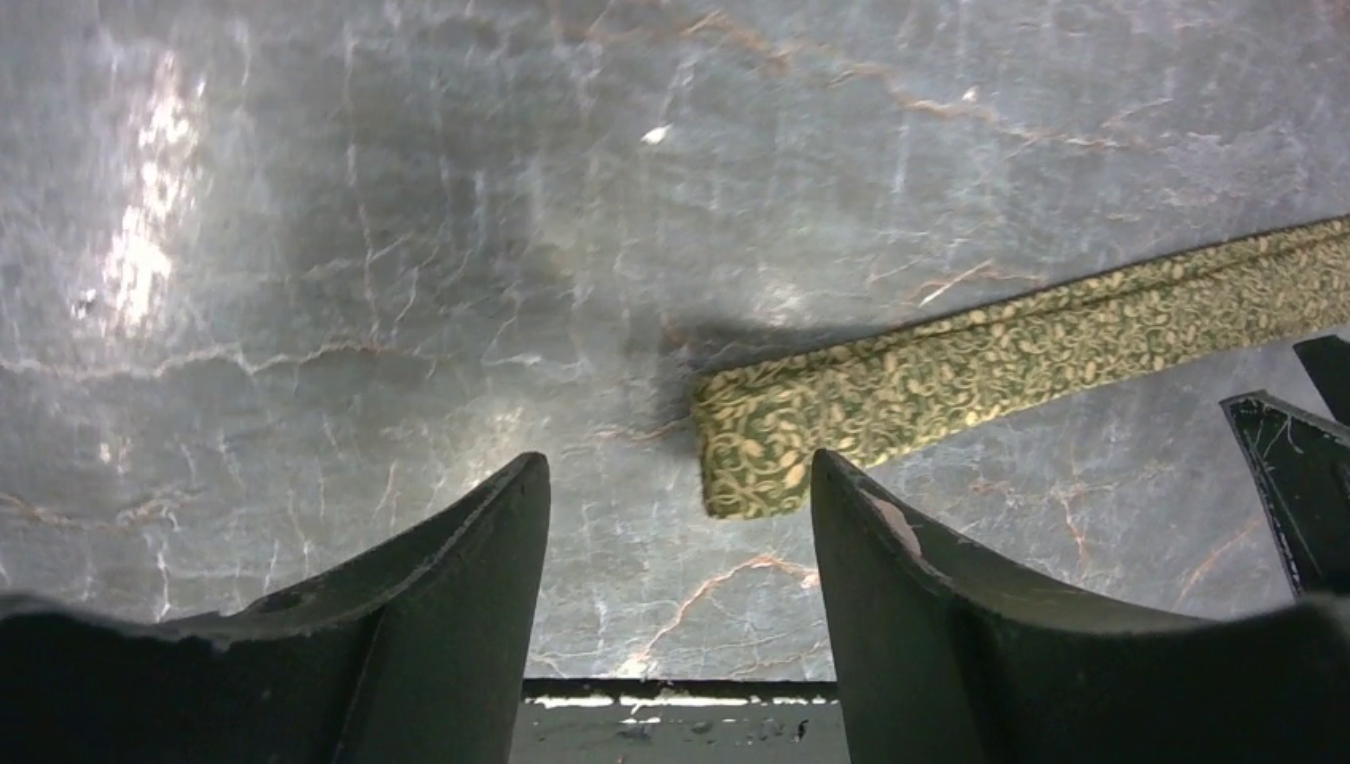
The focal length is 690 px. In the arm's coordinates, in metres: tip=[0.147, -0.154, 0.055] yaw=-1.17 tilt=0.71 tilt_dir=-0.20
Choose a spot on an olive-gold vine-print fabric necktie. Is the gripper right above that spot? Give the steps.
Olive-gold vine-print fabric necktie: pixel (874, 397)
Going straight down, the gripper lands at: (601, 403)
Gap right in the picture ≈ 0.076 m
Gap up in the picture ≈ -0.003 m
Picture right, in the arm's axes = (cos(yaw), sin(yaw)) = (cos(-1.17), sin(-1.17)) = (0.390, -0.921)
Picture up, in the arm's axes = (-sin(yaw), cos(yaw)) = (0.921, 0.390)
Move = gap right × picture right + gap up × picture up = 0.076 × (0.390, -0.921) + (-0.003) × (0.921, 0.390) = (0.027, -0.071) m
New position = tip + move = (0.147, -0.154) + (0.027, -0.071) = (0.174, -0.225) m
Length of the move = √(0.027² + (-0.071)²) = 0.076 m
Lined up (within 0.02 m)? 0.076 ≥ 0.02, so no
